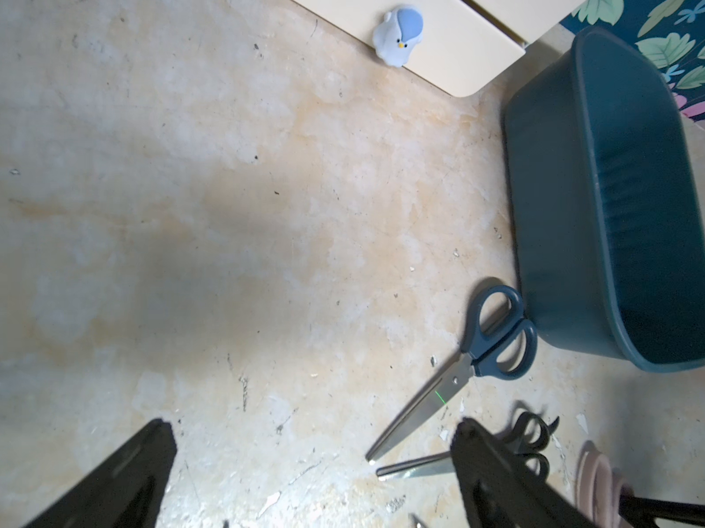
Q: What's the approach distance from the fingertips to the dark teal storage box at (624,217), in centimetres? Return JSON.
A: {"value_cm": 21.6}
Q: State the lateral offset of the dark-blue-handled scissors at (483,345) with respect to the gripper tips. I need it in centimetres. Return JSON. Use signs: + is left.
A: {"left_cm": -11.8}
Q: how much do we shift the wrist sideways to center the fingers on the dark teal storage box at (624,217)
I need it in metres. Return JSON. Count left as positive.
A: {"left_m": -0.300}
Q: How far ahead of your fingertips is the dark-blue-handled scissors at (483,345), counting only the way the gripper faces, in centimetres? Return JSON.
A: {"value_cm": 10.4}
